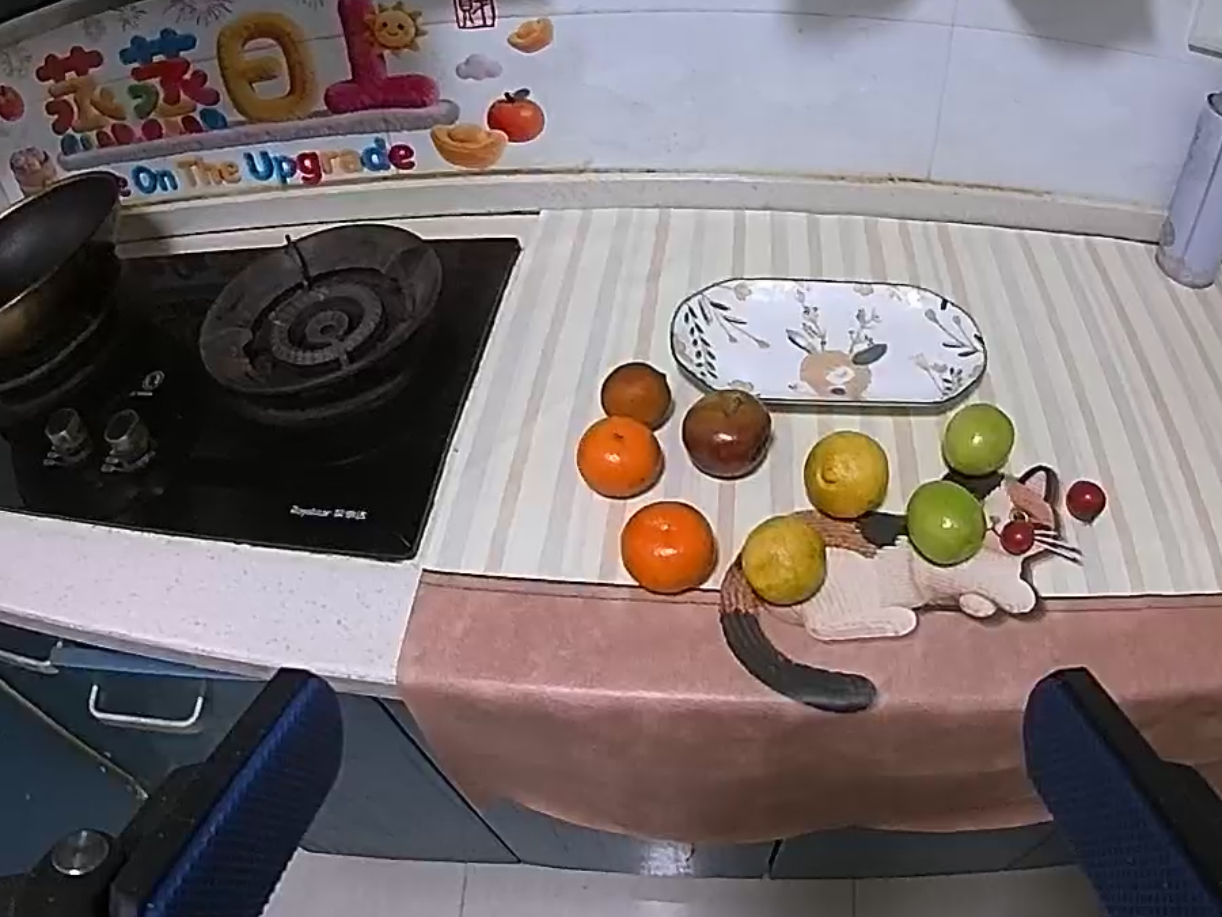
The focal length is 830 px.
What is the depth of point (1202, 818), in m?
0.070
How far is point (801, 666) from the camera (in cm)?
53.4
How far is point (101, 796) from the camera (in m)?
0.966
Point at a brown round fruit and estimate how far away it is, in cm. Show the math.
Position in the image: (729, 429)
Opposite edges: (682, 434), (770, 434)
Apparent span = 770 − 682 = 88 px
Real span ≈ 6.5 cm
Depth = focal length × real span / apparent span = 830 × 6.5 / 88 = 61.3 cm
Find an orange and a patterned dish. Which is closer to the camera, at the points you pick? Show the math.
Orange: pixel (670, 552), depth ≈ 55.4 cm
Patterned dish: pixel (805, 344), depth ≈ 73.8 cm
Comparison: 55.4 < 73.8
Answer: orange
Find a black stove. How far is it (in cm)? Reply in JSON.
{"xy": [307, 429], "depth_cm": 68.3}
